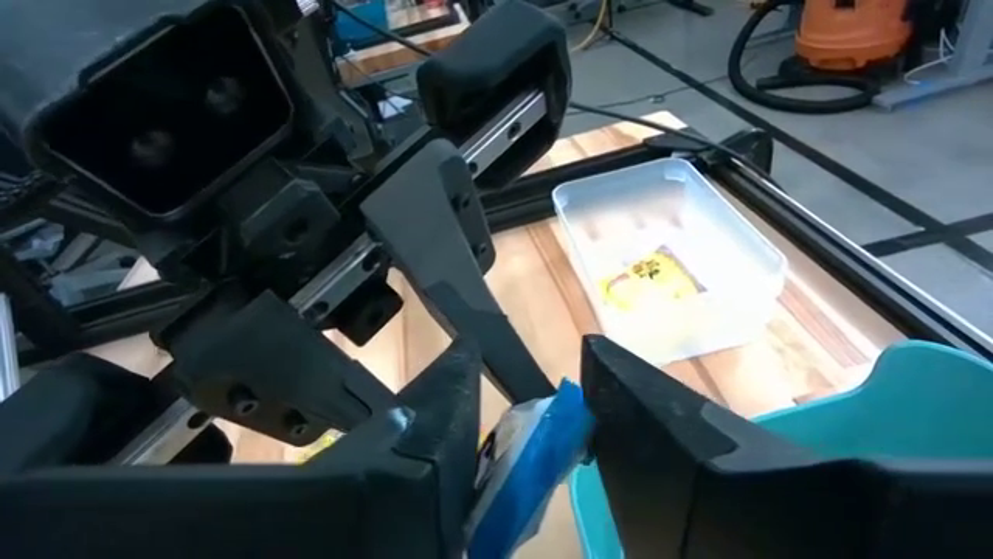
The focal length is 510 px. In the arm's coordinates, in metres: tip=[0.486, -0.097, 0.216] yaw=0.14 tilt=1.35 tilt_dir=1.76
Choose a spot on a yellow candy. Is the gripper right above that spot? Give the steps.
Yellow candy: at (649, 280)
Spot straight below the gripper: (548, 386)
Gap right in the picture ≈ 0.082 m
Gap up in the picture ≈ 0.271 m
Picture right, in the arm's axes = (cos(yaw), sin(yaw)) = (cos(0.14), sin(0.14)) = (0.990, 0.140)
Picture up, in the arm's axes = (-sin(yaw), cos(yaw)) = (-0.140, 0.990)
Move = gap right × picture right + gap up × picture up = 0.082 × (0.990, 0.140) + 0.271 × (-0.140, 0.990) = (0.043, 0.280) m
Goal = tip + move = (0.486, -0.097) + (0.043, 0.280) = (0.529, 0.183) m
Length of the move = √(0.043² + 0.280²) = 0.283 m
Lined up (within 0.02 m)? 0.283 ≥ 0.02, so no
